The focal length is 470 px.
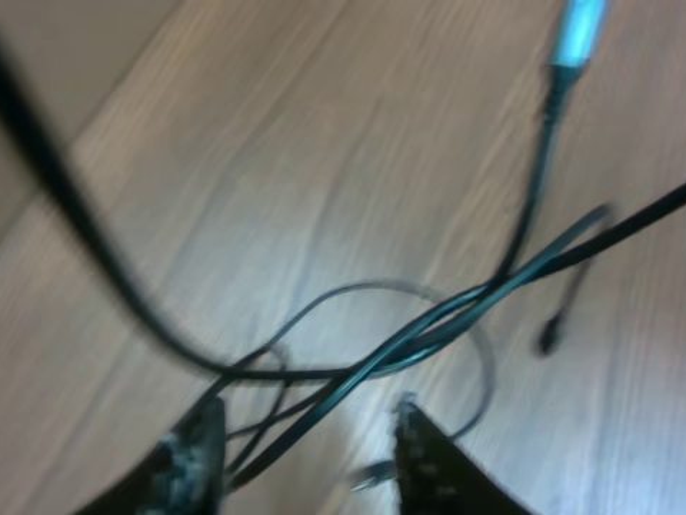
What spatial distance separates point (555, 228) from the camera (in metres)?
0.45

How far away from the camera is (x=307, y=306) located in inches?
16.41

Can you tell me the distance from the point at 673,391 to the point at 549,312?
0.12 m

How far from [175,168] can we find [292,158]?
0.12 metres

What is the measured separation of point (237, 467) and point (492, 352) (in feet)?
0.77

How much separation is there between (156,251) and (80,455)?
186mm

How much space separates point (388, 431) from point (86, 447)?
0.831ft

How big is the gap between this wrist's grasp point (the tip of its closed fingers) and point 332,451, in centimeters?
31.2

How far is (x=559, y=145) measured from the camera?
471mm

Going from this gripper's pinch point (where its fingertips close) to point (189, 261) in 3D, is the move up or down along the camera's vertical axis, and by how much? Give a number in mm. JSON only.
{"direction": "up", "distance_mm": 31}

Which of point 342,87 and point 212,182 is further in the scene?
point 342,87

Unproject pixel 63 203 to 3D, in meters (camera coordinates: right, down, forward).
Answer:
(-0.276, -0.053, 0.442)

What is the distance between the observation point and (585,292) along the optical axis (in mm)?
427

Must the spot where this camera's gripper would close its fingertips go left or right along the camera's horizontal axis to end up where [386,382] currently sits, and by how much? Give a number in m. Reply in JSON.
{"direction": "right", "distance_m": 0.043}

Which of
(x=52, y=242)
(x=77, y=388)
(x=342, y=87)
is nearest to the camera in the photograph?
(x=77, y=388)

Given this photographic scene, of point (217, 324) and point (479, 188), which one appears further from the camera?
point (479, 188)

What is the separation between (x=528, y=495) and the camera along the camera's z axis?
37.5cm

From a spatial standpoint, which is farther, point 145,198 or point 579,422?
point 145,198

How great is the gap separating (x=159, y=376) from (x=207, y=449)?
1.167 ft

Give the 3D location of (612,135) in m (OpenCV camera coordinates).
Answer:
(0.269, -0.122, 0.477)

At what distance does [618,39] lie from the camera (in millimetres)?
513

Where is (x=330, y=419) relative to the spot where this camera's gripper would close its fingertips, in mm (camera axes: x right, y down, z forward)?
(-4, 102, 293)

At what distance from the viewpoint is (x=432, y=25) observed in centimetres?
51.5

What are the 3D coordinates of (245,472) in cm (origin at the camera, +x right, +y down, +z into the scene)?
(-8.0, 17.5, 37.3)

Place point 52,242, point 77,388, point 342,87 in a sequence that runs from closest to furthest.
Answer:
point 77,388
point 52,242
point 342,87

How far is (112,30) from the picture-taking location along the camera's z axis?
45.1cm

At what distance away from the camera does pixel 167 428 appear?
1.255ft
